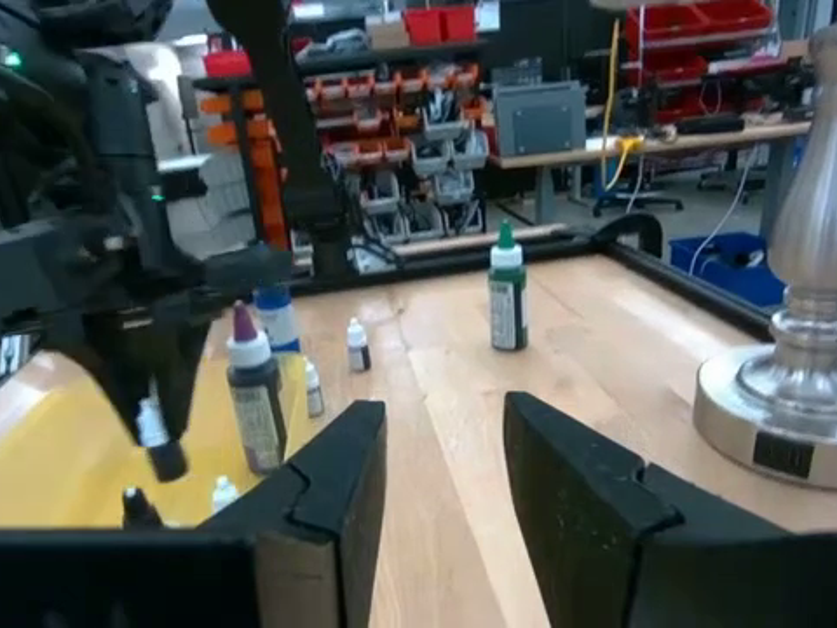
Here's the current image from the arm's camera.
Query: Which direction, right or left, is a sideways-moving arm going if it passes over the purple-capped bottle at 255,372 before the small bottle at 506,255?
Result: right
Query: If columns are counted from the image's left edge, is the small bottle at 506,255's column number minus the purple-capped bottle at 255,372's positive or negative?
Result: positive
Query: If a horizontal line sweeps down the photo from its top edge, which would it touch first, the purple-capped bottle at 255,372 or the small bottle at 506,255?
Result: the small bottle
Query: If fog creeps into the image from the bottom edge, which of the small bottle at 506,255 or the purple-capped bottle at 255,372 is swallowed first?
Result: the purple-capped bottle
